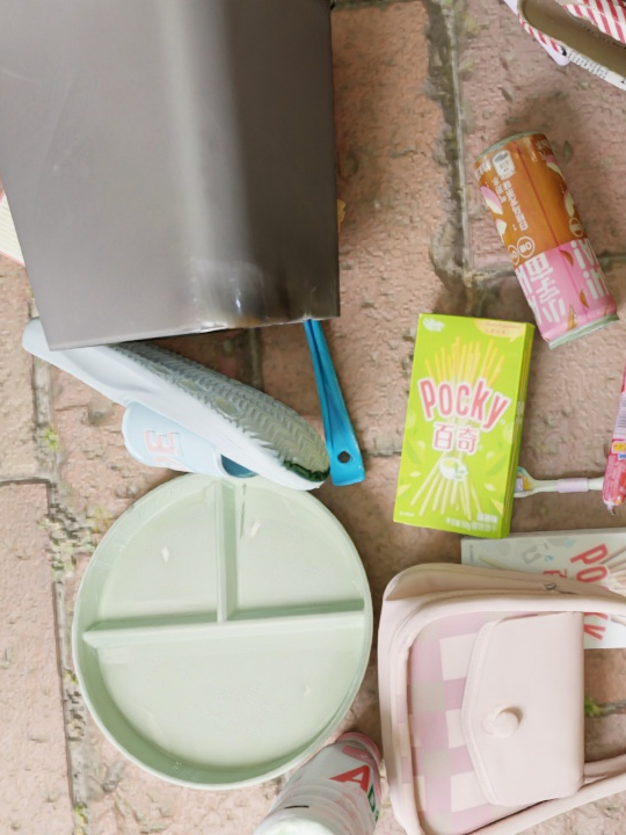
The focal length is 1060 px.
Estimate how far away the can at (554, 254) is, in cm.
76.2
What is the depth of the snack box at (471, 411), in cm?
77.4
